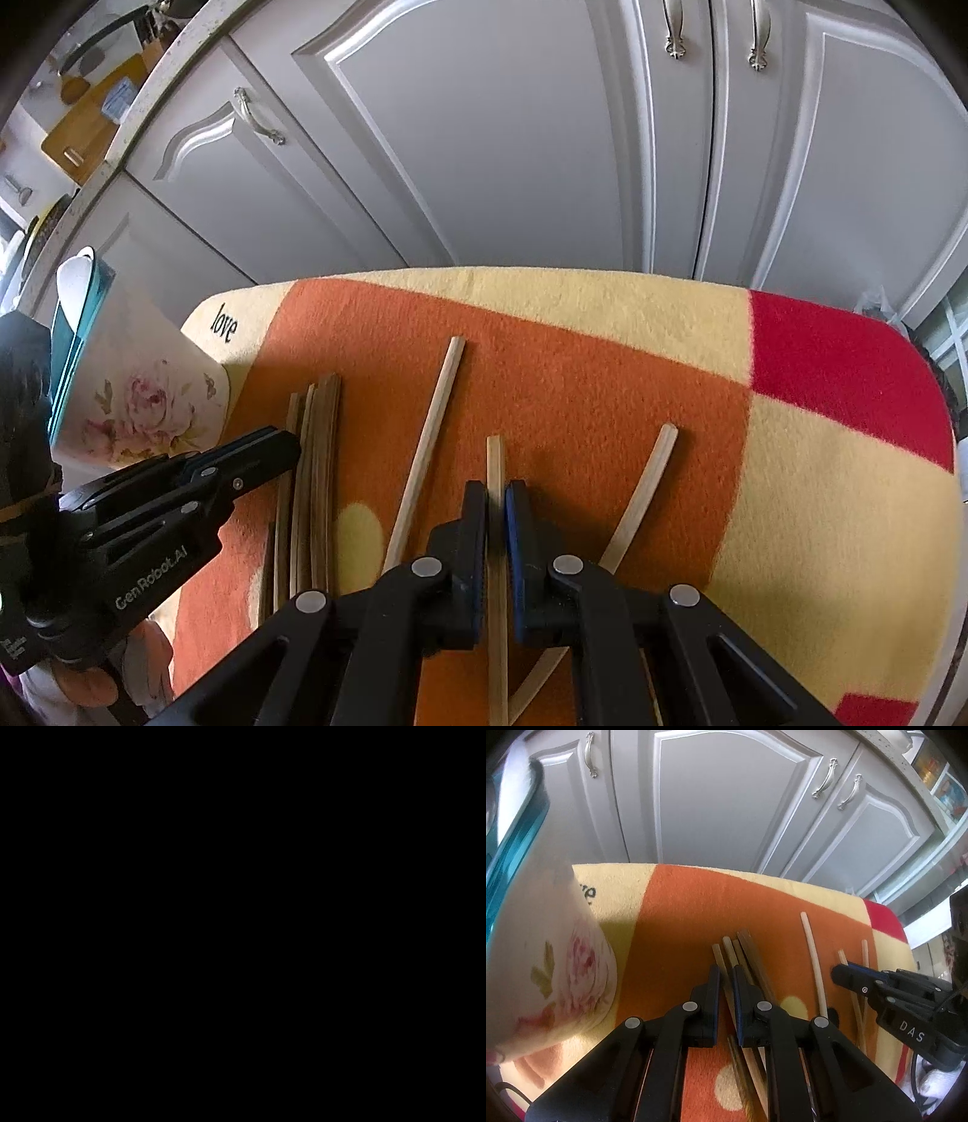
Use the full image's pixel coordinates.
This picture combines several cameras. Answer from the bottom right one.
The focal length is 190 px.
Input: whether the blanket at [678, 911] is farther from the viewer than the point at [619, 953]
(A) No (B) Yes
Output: (B)
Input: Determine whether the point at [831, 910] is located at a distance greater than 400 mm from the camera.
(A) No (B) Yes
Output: (A)
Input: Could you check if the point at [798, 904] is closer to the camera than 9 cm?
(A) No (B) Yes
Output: (A)
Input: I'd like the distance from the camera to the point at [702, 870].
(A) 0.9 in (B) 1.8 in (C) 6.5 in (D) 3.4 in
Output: (C)
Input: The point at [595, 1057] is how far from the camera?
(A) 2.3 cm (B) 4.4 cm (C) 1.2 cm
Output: (B)
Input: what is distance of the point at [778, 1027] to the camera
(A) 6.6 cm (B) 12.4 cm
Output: (A)
